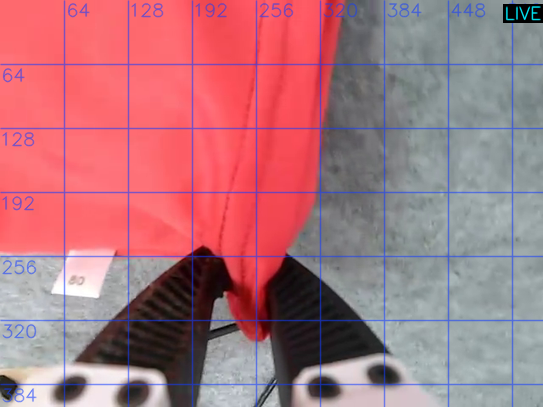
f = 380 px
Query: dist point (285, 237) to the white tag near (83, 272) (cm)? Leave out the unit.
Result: 9.5
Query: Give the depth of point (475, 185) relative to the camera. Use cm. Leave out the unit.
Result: 16.0
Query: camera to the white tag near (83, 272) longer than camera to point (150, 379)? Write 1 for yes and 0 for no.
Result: 1
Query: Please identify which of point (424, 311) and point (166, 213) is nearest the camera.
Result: point (166, 213)
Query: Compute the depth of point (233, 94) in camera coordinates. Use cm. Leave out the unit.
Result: 13.1
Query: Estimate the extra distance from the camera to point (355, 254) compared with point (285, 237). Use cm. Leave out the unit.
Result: 5.3
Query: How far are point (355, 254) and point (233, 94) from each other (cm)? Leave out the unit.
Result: 9.2
